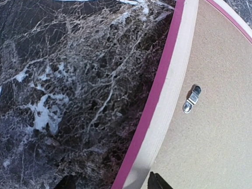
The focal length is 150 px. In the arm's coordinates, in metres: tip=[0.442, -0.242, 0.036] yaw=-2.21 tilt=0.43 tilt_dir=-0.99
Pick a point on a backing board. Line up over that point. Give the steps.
Backing board: at (217, 129)
Going straight down, the gripper lands at: (108, 171)
Error right in the image ≈ 0.096 m
Error up in the image ≈ 0.029 m
Image right, in the arm's axes = (cos(yaw), sin(yaw)) = (cos(-2.21), sin(-2.21)) = (-0.597, -0.803)
Image up, in the arm's axes = (-sin(yaw), cos(yaw)) = (0.803, -0.597)
Move = error right × image right + error up × image up = 0.096 × (-0.597, -0.803) + 0.029 × (0.803, -0.597) = (-0.034, -0.094) m
Target = tip + move = (0.442, -0.242) + (-0.034, -0.094) = (0.408, -0.336) m
Length of the move = √((-0.034)² + (-0.094)²) = 0.100 m
Lined up to begin with (within 0.02 m)? 0.100 ≥ 0.02, so no
